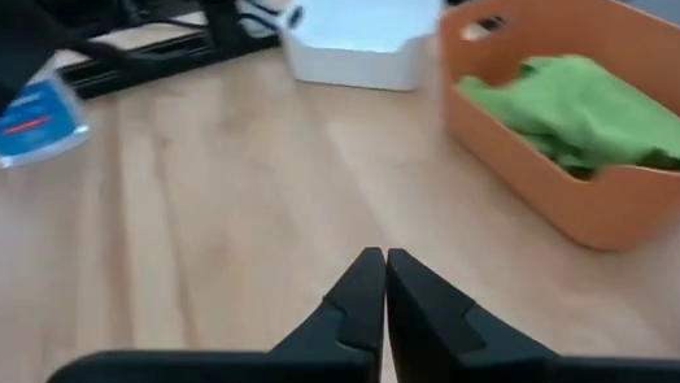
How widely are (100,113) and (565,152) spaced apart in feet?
1.803

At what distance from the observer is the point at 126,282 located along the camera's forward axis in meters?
0.379

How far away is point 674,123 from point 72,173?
592 mm

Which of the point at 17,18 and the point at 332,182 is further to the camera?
the point at 332,182

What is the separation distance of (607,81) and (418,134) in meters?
0.188

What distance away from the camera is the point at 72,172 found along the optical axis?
1.581 ft

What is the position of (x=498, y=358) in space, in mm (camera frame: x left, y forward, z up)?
(-21, 56, -23)

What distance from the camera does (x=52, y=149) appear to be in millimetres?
498

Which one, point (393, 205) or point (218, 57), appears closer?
point (393, 205)

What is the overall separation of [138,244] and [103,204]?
0.078m

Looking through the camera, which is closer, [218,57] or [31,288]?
[31,288]

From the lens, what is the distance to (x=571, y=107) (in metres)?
0.346

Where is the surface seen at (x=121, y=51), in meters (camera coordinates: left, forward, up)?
(0.293, 0.564, 0.188)

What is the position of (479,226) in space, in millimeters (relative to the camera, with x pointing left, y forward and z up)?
(-129, 386, -33)

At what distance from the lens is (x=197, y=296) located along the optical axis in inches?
14.30

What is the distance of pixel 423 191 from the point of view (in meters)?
0.420

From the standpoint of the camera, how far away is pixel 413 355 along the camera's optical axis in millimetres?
80

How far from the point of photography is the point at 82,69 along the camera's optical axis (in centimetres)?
59.3

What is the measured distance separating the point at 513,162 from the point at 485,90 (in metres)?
0.083

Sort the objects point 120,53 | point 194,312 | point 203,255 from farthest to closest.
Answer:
point 120,53 > point 203,255 > point 194,312

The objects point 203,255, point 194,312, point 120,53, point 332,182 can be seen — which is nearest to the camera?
point 194,312

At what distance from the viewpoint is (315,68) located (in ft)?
1.757

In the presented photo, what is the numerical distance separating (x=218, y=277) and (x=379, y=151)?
0.698 ft
